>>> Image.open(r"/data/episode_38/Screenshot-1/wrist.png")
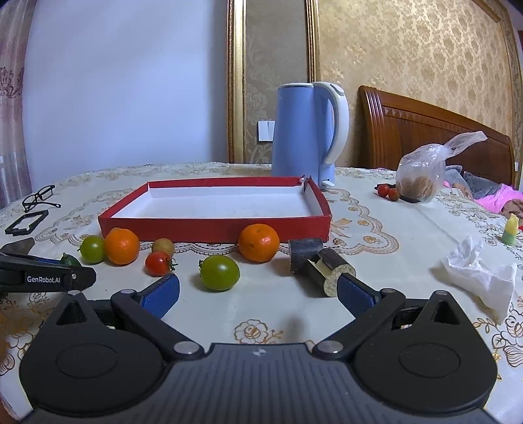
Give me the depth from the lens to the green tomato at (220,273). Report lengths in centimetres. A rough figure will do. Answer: 20
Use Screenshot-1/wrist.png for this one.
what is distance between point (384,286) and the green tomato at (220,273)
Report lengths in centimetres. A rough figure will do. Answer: 16
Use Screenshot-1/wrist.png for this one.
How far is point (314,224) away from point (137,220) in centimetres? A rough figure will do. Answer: 22
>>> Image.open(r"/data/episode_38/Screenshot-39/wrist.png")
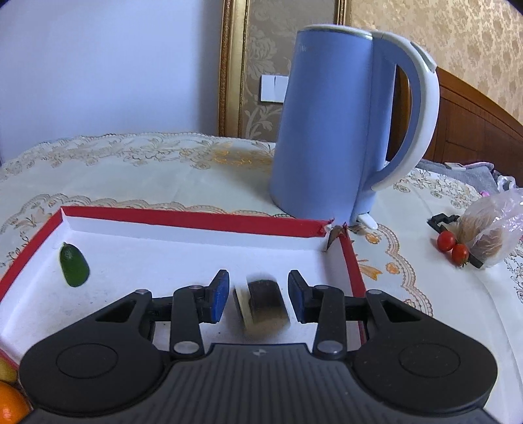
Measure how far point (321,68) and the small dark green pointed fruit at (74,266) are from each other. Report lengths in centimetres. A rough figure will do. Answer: 30
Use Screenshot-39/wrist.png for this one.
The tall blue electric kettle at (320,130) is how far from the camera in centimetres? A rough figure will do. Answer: 23
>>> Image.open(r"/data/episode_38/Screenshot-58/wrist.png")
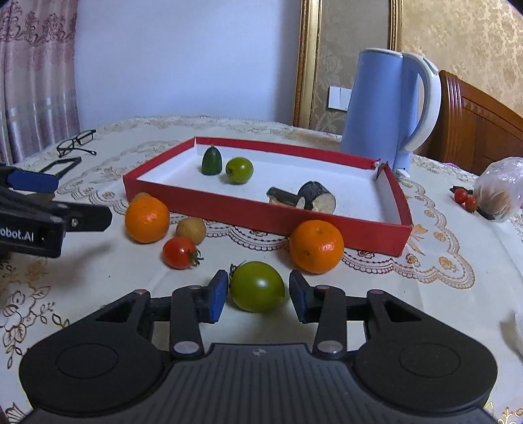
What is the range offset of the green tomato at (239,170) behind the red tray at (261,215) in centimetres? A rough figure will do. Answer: 8
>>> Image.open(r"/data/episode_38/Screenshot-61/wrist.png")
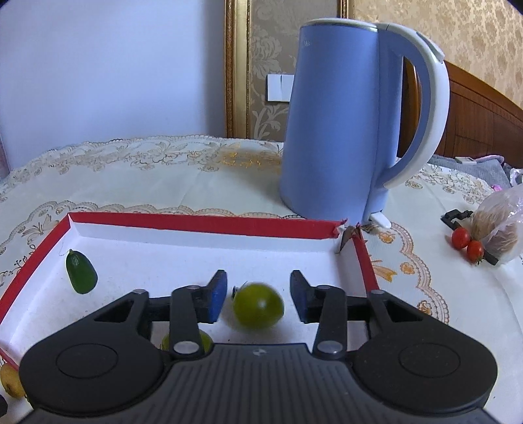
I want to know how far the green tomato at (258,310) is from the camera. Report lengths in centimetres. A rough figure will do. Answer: 13
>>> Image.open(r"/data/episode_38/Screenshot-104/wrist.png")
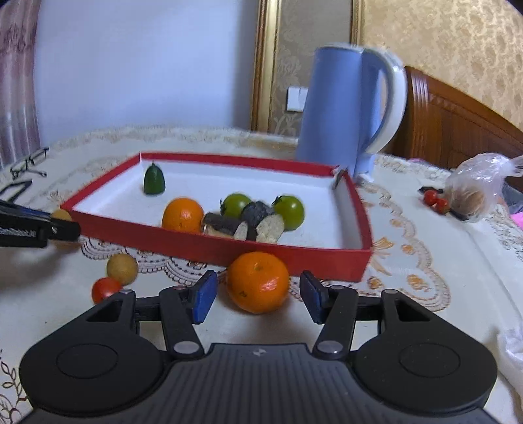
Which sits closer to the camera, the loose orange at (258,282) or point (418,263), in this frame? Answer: loose orange at (258,282)
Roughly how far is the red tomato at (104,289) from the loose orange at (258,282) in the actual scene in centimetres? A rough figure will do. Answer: 11
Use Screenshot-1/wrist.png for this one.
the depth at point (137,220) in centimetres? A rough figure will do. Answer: 28
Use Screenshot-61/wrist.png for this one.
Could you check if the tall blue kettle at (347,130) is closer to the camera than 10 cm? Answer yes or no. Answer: no
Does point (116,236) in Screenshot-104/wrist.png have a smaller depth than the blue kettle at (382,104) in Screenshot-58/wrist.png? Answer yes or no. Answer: yes
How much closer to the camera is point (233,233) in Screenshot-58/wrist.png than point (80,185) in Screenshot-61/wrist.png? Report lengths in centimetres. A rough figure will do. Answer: 12
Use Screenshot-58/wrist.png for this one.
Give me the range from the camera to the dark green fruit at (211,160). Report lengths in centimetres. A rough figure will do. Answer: 33
